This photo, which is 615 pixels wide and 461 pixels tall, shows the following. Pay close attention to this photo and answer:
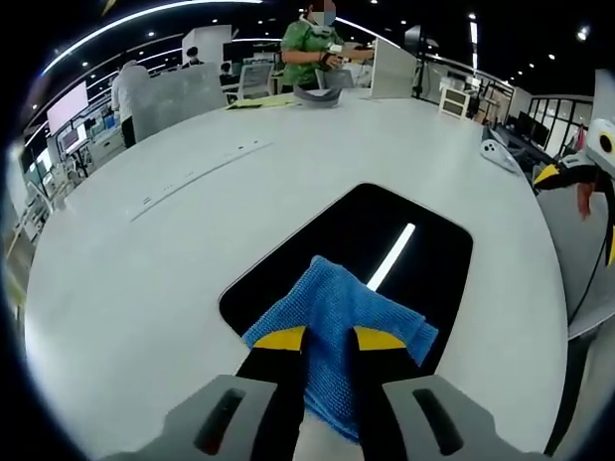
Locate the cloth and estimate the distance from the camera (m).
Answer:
(336, 310), 0.125 m

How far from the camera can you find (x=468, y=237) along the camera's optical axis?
191 mm

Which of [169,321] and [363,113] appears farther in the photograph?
[363,113]

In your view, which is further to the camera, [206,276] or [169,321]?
[206,276]

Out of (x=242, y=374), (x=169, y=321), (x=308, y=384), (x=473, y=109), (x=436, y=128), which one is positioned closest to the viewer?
(x=242, y=374)

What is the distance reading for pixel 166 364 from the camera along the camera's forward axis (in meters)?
0.11

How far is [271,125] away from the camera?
0.48m

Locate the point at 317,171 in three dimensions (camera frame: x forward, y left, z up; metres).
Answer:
(0.298, -0.014, 0.086)

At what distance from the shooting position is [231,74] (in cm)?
303.0

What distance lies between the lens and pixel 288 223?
220mm

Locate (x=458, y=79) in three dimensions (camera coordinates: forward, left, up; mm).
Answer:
(4102, -4702, 4947)

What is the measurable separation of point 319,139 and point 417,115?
604 millimetres

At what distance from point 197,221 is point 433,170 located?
380 millimetres

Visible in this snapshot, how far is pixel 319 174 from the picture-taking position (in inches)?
11.52

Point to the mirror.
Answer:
[391, 252]

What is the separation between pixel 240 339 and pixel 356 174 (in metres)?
0.26

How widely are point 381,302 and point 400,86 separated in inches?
57.07

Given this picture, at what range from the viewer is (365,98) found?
35.29 inches

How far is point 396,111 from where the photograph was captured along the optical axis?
0.70m
